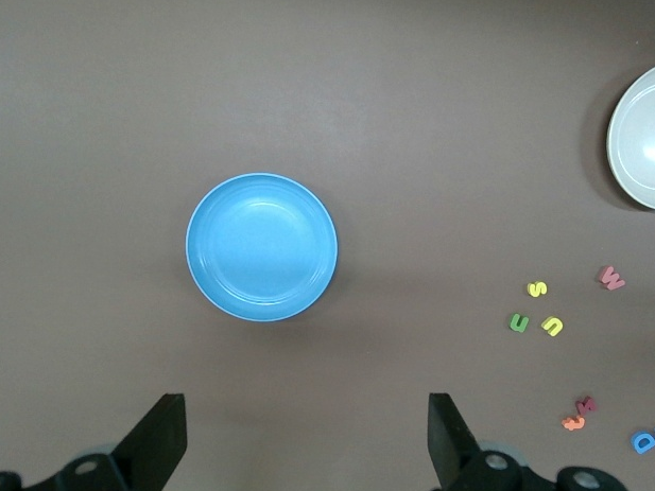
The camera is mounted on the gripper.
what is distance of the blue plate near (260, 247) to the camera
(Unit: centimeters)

It's about 56.0 cm away.

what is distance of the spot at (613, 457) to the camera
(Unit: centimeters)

It's about 62.1 cm away.

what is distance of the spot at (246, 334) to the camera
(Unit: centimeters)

It's about 58.2 cm away.

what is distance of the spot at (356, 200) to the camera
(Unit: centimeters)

It's about 55.8 cm away.

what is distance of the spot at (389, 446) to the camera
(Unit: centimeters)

It's about 61.1 cm away.

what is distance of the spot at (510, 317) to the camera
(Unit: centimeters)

It's about 58.5 cm away.

